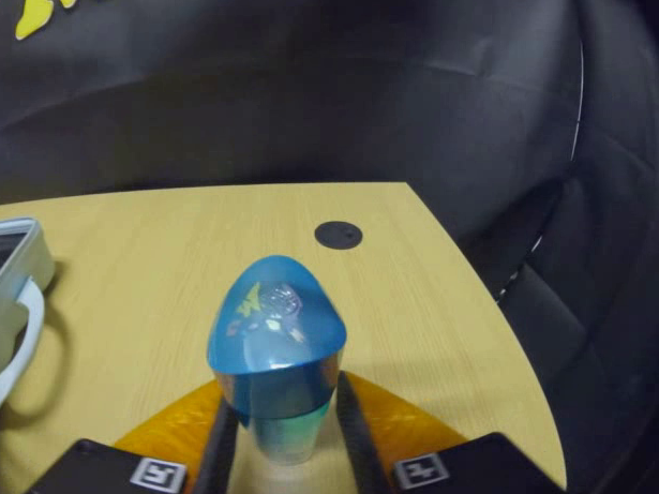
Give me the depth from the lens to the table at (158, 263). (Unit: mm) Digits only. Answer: 336
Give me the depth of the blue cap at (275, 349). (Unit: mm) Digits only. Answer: 85
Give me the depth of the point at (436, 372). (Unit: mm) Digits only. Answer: 241
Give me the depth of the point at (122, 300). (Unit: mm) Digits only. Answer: 283
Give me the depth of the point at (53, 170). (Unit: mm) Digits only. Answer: 435
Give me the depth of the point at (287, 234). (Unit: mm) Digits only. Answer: 391
